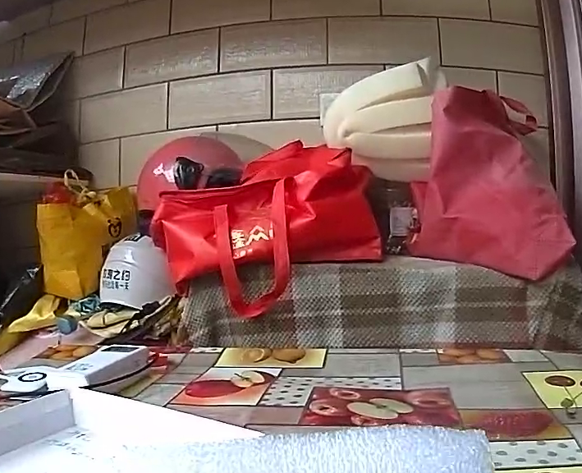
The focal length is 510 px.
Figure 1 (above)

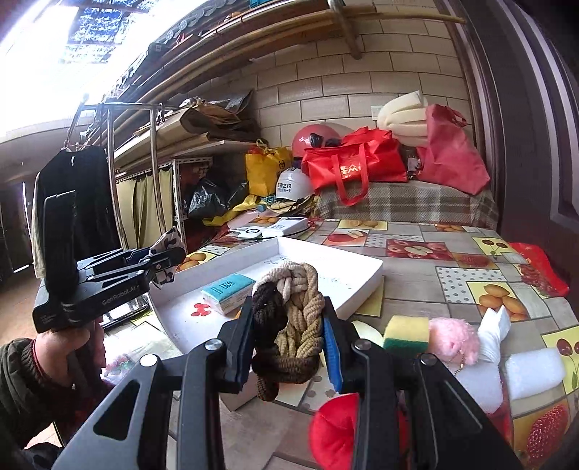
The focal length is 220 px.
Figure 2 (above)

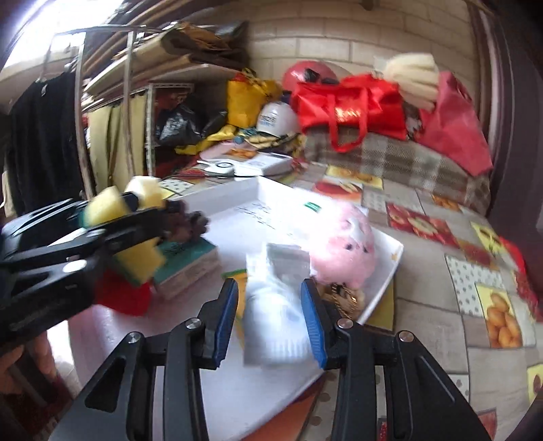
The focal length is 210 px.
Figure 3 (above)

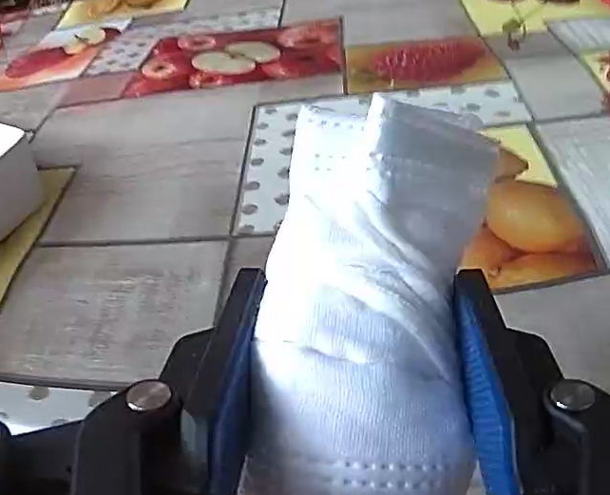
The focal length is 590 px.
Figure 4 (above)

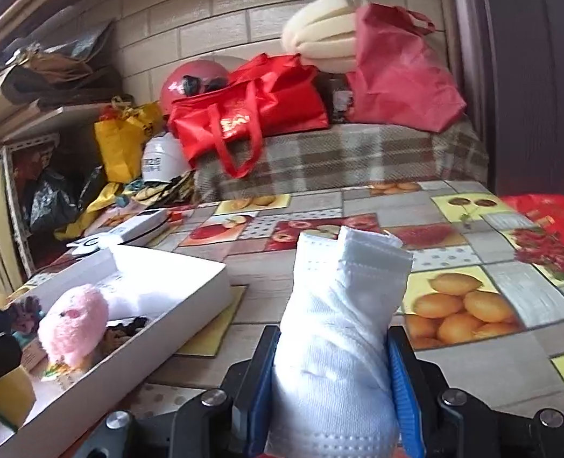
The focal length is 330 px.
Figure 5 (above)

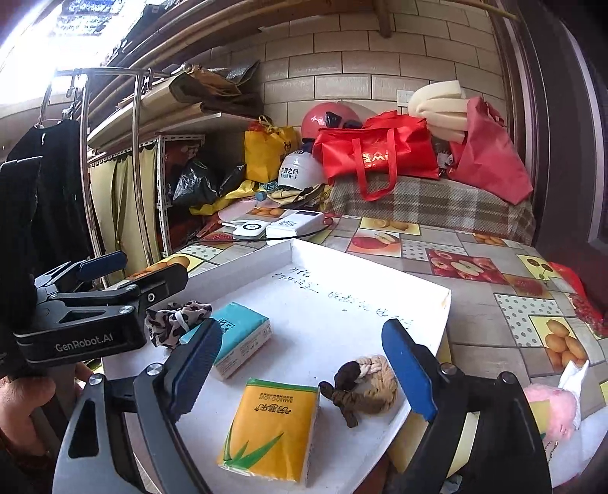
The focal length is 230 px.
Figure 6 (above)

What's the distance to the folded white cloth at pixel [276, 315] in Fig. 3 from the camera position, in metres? 0.106 m
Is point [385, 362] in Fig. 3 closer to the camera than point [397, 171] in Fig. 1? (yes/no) yes
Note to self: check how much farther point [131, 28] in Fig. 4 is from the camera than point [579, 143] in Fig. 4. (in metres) 0.247 m
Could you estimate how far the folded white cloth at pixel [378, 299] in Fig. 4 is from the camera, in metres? 0.101 m
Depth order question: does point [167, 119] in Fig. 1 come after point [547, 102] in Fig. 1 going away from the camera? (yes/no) yes
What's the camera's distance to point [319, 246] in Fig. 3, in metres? 0.162 m
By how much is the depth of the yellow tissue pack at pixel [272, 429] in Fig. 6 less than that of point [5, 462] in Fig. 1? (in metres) 0.263 m
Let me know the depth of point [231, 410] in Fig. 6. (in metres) 0.145 m
